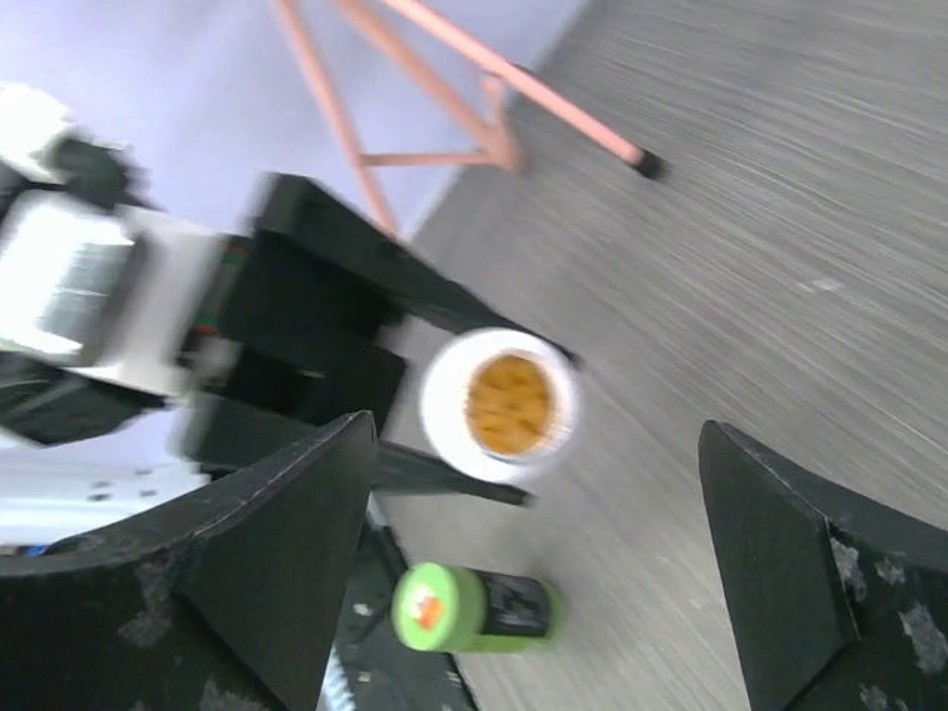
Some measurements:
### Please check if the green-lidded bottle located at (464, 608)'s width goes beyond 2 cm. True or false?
true

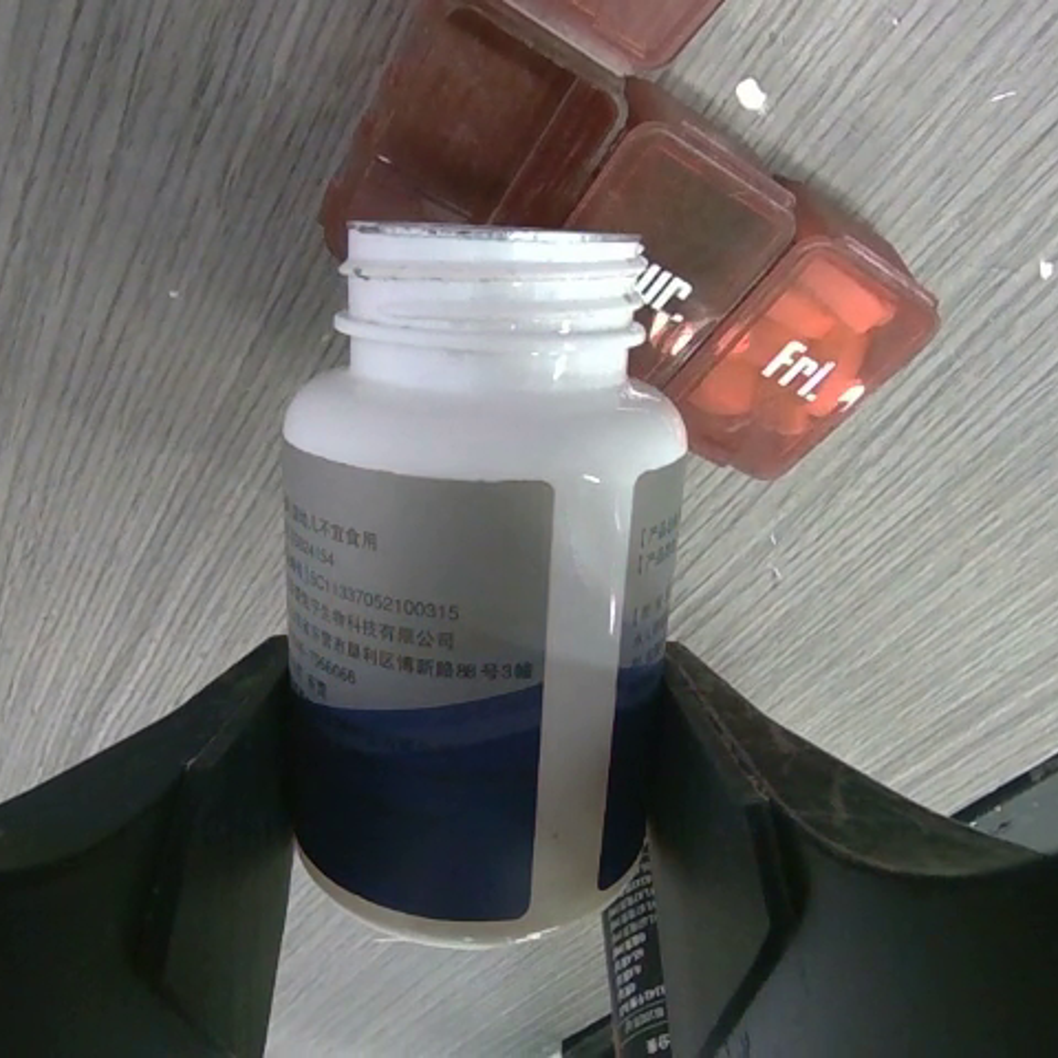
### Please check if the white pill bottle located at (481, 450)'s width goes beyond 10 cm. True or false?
false

